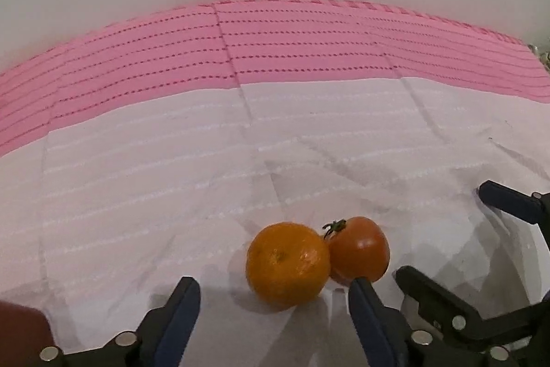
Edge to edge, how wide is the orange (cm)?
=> 3.8 cm.
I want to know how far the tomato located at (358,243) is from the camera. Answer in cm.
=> 13.0 cm.
